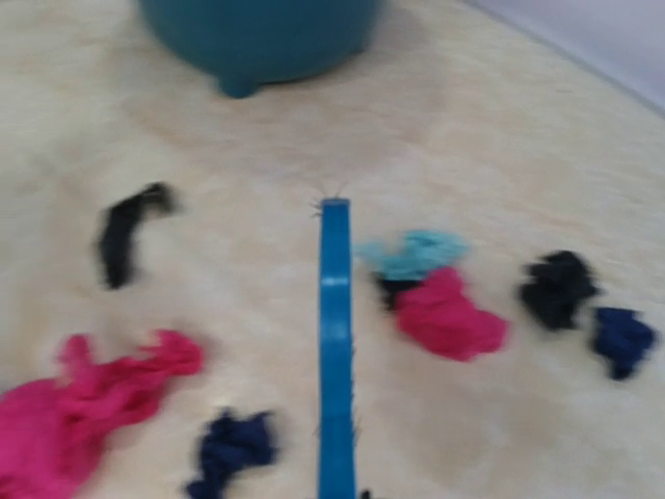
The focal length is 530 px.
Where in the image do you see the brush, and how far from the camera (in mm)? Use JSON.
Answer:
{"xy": [335, 353], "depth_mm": 121}

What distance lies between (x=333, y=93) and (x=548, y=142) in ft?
0.593

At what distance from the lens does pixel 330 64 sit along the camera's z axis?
0.388m

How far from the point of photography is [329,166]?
0.367 m

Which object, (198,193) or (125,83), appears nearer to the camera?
(198,193)

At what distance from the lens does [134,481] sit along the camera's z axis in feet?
0.811

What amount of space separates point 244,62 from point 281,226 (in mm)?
118

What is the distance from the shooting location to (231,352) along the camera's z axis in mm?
290

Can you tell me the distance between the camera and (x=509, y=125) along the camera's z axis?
1.367 ft

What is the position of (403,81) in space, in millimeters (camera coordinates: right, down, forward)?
(63, -139, 425)

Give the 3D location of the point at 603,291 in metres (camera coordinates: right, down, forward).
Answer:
(0.192, 0.029, 0.344)

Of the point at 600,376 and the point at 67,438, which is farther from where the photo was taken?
the point at 600,376

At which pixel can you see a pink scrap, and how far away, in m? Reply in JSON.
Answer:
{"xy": [83, 400], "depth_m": 0.228}

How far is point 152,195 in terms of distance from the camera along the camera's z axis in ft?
1.068

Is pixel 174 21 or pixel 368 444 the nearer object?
pixel 368 444

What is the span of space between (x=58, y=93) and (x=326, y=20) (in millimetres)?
212

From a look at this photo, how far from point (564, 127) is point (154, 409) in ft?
1.264

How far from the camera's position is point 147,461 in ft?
0.833

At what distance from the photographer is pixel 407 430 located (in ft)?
0.918
